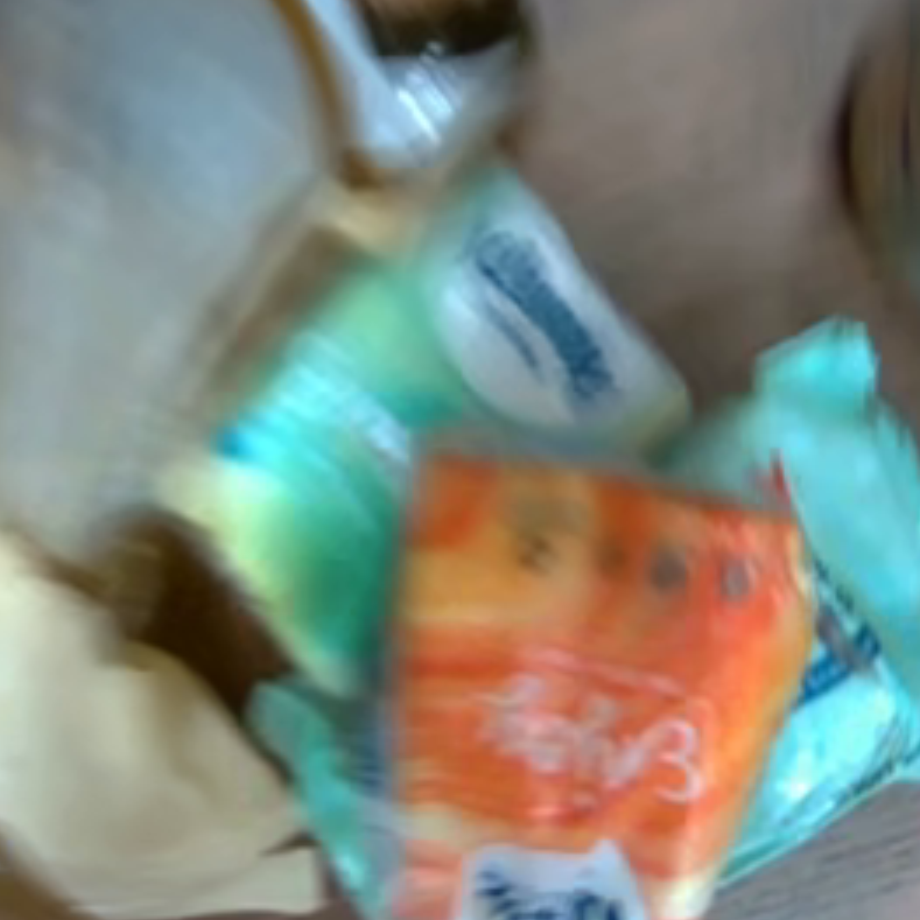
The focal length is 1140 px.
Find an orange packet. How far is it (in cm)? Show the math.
Location: (606, 592)
Edges: (394, 678), (761, 770)
Size in pixels = sqrt((761 - 394)^2 + (770 - 678)^2) = 378 px
Real size: about 4.9 cm
Distance from the camera = focal length * real size / size in pixels = 1140 * 4.9 / 378 = 14.8 cm
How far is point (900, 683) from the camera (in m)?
0.171
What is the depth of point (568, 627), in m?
0.145
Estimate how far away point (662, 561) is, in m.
0.142
